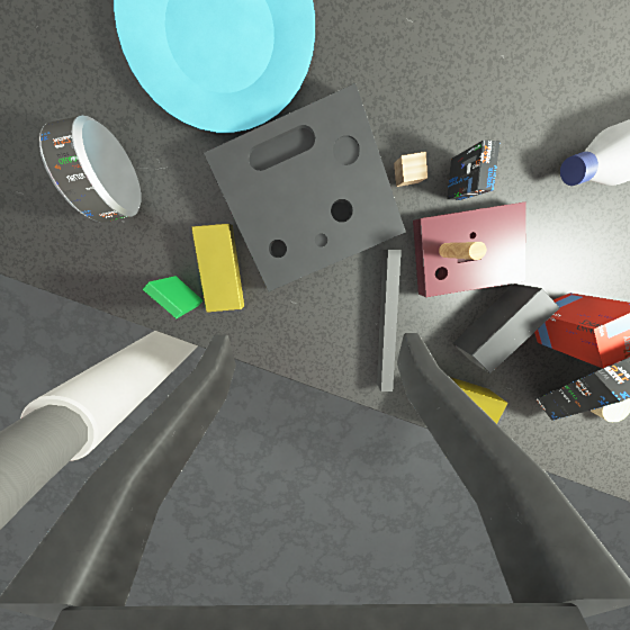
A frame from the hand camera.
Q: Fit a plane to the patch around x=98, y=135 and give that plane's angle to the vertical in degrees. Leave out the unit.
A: 0
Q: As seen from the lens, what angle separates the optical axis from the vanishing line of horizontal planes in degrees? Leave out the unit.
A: 77
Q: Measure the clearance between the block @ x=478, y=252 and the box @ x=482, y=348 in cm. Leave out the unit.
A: 0.6
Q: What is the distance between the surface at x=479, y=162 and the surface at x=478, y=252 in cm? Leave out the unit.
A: 8.6
